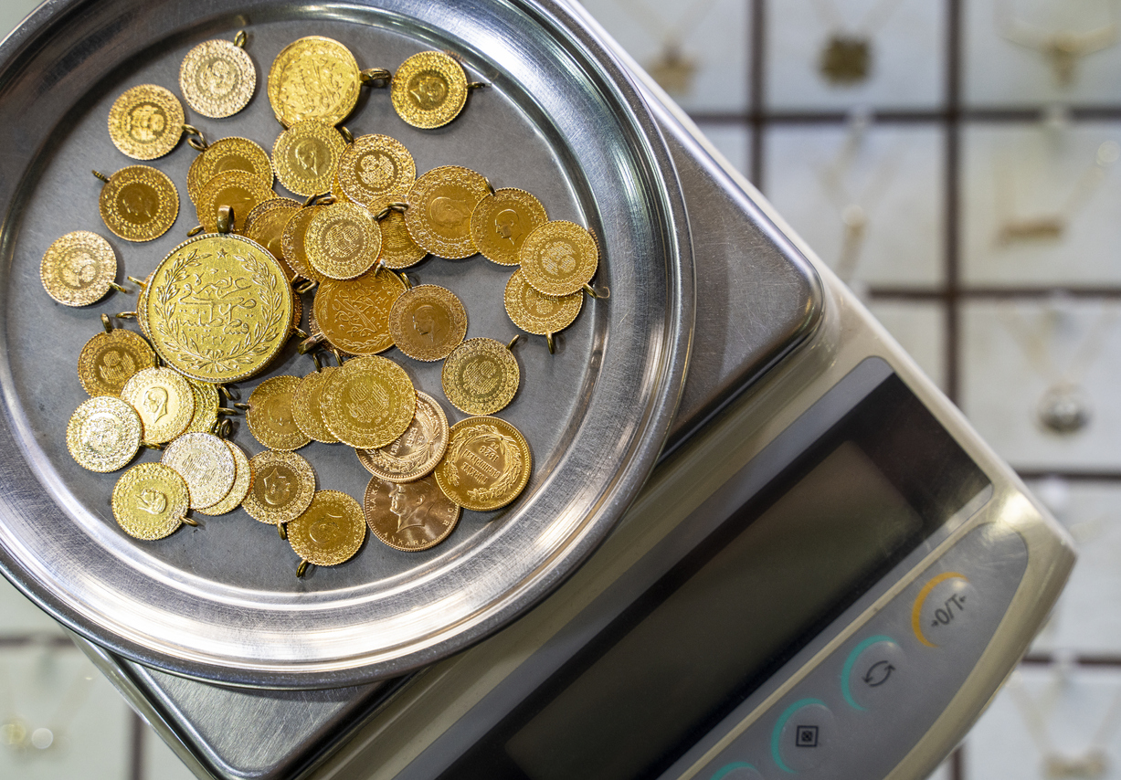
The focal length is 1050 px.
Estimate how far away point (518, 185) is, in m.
0.245
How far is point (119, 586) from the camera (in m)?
0.235
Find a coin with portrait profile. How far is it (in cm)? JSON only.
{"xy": [409, 513], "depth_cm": 23.8}
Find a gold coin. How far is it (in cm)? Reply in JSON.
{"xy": [218, 309], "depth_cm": 23.4}
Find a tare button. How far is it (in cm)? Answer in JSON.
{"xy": [944, 608], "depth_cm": 26.5}
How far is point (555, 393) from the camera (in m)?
0.240
